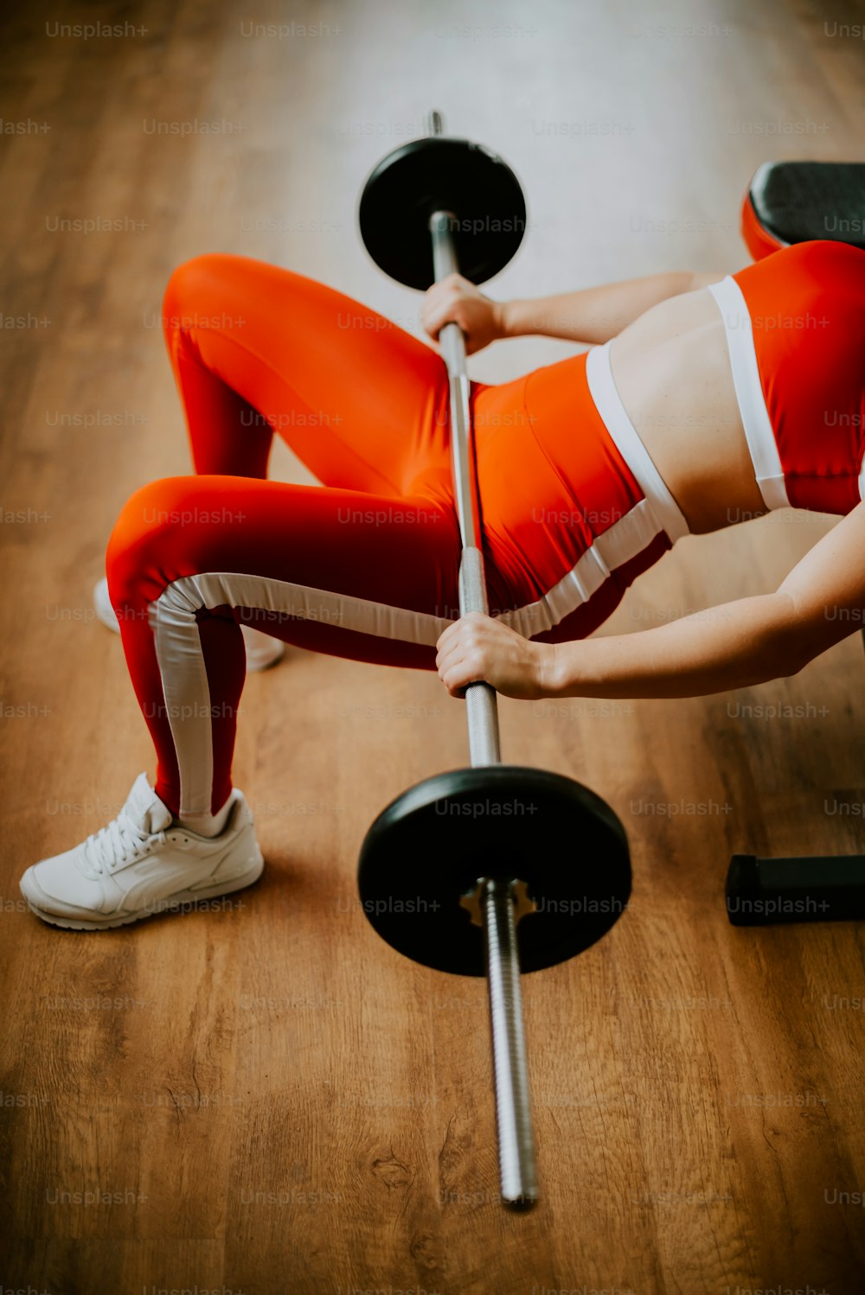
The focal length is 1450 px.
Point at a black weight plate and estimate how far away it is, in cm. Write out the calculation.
Position in the image: (495, 845)
Opposite edges: (357, 876), (627, 855)
Size in pixels = sqrt((627 - 357)^2 + (876 - 855)^2) = 271 px
Real size ≈ 25.4 cm
Depth = focal length * real size / size in pixels = 1450 * 25.4 / 271 = 135.9 cm
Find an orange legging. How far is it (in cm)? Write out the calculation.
Position in the image: (356, 512)
Opposite edges: (107, 570), (609, 438)
Size in pixels = sqrt((609 - 107)^2 + (570 - 438)^2) = 519 px
Real size ≈ 60.5 cm
Depth = focal length * real size / size in pixels = 1450 * 60.5 / 519 = 169.0 cm
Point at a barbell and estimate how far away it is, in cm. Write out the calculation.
Position in the image: (482, 819)
Opposite edges: (435, 113), (521, 1201)
Size in pixels = sqrt((521 - 435)^2 + (1201 - 113)^2) = 1091 px
Real size ≈ 104.5 cm
Depth = focal length * real size / size in pixels = 1450 * 104.5 / 1091 = 138.9 cm
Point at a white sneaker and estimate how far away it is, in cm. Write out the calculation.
Position in the image: (141, 866)
Opposite edges: (25, 897), (253, 838)
Size in pixels = sqrt((253 - 25)^2 + (897 - 838)^2) = 236 px
Real size ≈ 30.1 cm
Depth = focal length * real size / size in pixels = 1450 * 30.1 / 236 = 184.9 cm
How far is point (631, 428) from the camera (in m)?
1.665
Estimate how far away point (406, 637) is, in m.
1.670
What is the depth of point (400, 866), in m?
1.353
